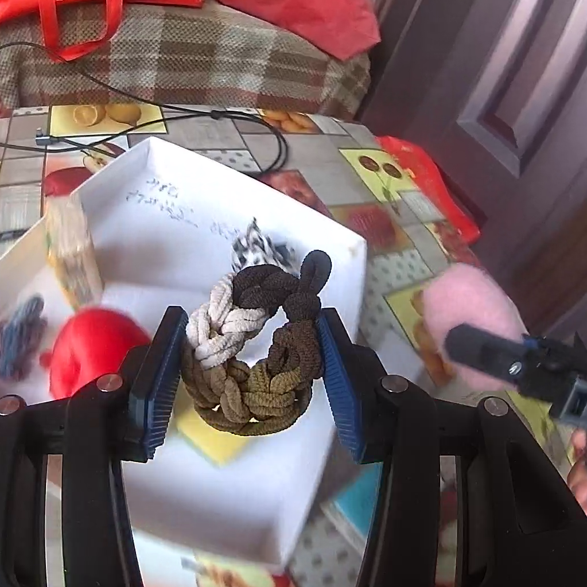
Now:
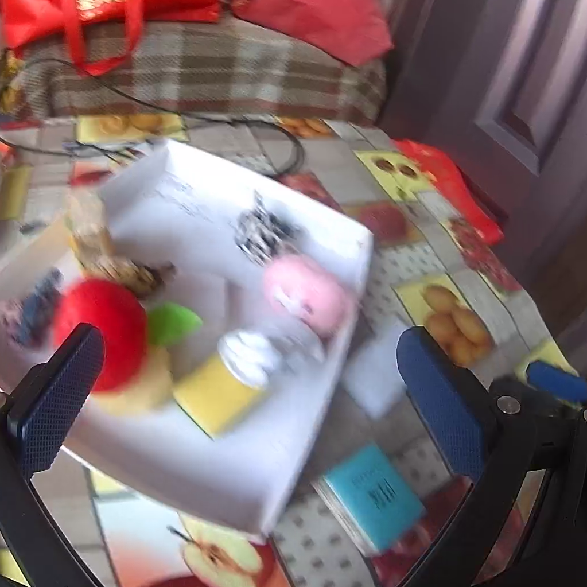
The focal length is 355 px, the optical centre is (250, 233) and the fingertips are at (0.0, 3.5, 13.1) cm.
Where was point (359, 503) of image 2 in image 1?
[366, 520]
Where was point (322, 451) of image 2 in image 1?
[329, 474]
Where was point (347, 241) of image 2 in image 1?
[340, 250]
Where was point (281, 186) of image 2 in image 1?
[269, 189]
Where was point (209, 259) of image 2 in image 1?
[197, 269]
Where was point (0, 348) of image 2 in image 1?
out of view
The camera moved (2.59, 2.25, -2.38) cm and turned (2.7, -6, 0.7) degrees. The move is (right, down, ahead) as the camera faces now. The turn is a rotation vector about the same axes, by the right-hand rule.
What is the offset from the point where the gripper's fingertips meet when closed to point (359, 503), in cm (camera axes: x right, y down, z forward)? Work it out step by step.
Same point in image 1: (366, 520)
Lens distortion: too large to triangulate
Depth by eye ≈ 17.2 cm
Right of the camera ≈ 7.1 cm
Down from the camera ≈ 17.5 cm
From the fingertips = (right, down, depth) - fingertips = (7.1, 17.5, 17.2) - (0.0, 3.5, 13.1) = (7.1, 14.0, 4.1) cm
Would closing now pinch that exact spot? no
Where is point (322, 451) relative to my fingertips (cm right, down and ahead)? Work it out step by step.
Same point in image 1: (329, 474)
Lens distortion: too large to triangulate
Depth by eye ≈ 22.3 cm
Right of the camera ≈ 5.3 cm
Down from the camera ≈ 16.1 cm
From the fingertips = (right, down, depth) - fingertips = (5.3, 16.1, 22.3) - (0.0, 3.5, 13.1) = (5.3, 12.6, 9.2) cm
Would closing now pinch that exact spot? no
